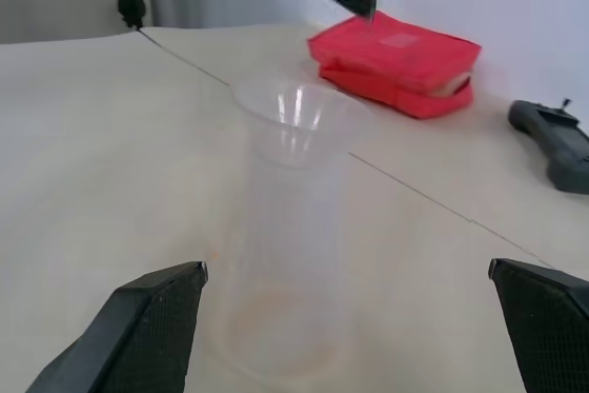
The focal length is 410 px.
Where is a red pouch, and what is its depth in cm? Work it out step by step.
Location: (370, 52)
Endpoints: (314, 37), (471, 88)
Size in the image = sqrt((471 - 314)**2 + (88 - 37)**2) = 165 px
Physical size ~ 24.6 cm
Distance = focal length * physical size / size in the image = 410 * 24.6 / 165 = 61.1 cm
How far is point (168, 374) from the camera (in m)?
0.076
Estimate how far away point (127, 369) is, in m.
0.061
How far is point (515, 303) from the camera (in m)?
0.090
